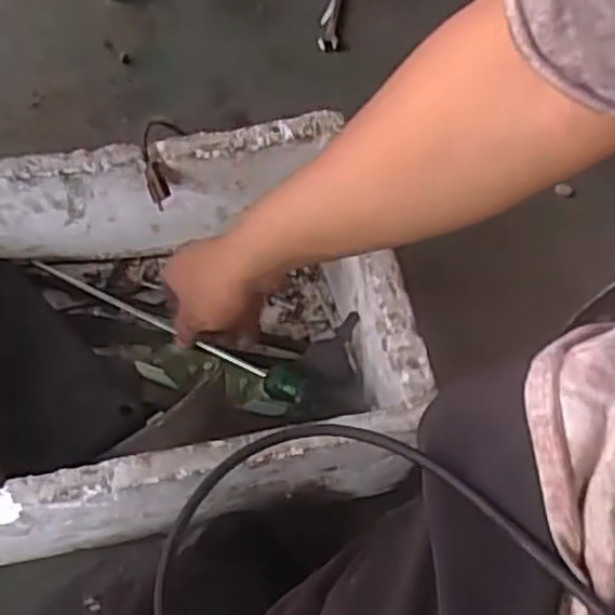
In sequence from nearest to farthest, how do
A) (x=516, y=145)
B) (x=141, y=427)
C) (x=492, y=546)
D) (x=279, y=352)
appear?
(x=492, y=546) < (x=516, y=145) < (x=141, y=427) < (x=279, y=352)

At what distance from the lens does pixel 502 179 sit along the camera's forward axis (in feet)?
1.393

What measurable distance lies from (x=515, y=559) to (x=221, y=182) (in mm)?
509

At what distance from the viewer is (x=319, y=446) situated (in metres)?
0.575

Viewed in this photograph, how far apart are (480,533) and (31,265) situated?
22.33 inches

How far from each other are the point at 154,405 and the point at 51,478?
15.7 centimetres

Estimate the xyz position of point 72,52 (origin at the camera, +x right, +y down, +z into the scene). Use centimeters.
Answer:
(-27.5, -29.3, 94.1)

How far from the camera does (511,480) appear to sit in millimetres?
321

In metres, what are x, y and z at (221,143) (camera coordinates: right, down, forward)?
(-0.077, -0.140, 0.706)

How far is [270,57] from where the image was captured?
0.952m

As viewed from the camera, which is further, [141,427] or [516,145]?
[141,427]

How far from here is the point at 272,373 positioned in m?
0.686

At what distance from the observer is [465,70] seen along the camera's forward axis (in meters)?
0.408

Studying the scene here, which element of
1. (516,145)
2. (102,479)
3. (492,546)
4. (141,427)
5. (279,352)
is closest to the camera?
(492,546)

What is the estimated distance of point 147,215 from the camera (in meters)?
0.747

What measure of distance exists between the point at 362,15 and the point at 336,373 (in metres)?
0.519

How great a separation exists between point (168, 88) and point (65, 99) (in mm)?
118

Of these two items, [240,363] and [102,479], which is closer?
[102,479]

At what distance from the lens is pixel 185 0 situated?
39.22 inches

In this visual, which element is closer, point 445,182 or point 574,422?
point 574,422

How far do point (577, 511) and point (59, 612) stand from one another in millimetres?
447

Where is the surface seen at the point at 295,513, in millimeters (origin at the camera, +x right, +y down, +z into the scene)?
(-10, 171, 639)

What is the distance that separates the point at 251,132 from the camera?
2.333ft
